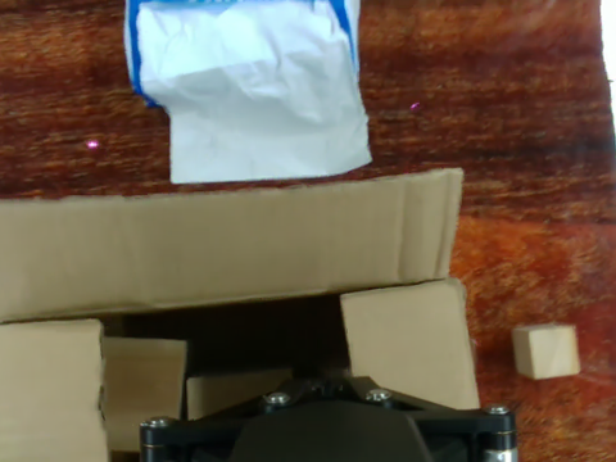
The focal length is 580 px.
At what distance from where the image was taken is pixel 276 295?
0.244m

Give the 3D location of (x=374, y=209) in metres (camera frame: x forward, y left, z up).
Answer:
(0.222, -0.025, 0.008)

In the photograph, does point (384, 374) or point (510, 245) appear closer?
point (384, 374)

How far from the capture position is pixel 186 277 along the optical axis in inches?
9.20

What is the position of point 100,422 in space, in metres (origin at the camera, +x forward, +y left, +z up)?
(0.232, 0.081, -0.076)

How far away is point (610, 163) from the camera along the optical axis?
0.416 meters

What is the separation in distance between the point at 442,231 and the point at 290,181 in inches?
7.35

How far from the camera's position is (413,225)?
23.0cm

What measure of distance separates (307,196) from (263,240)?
26mm

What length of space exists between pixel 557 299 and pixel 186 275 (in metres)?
0.284

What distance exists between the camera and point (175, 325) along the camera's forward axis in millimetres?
373

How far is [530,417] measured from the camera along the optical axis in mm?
395

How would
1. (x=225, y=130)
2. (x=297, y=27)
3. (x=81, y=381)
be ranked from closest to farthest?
1. (x=81, y=381)
2. (x=297, y=27)
3. (x=225, y=130)

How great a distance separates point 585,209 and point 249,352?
258 mm

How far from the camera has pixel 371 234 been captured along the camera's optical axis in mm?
230

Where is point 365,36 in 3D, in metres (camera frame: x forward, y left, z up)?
(0.418, -0.041, 0.140)

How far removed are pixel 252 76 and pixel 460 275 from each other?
0.194 meters

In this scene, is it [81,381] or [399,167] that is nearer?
[81,381]

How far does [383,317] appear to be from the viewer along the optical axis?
243 mm

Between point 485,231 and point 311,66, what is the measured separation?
0.167 meters

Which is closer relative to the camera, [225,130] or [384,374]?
[384,374]

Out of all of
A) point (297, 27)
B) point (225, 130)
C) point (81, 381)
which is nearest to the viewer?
point (81, 381)

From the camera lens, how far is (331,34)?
36.0 centimetres
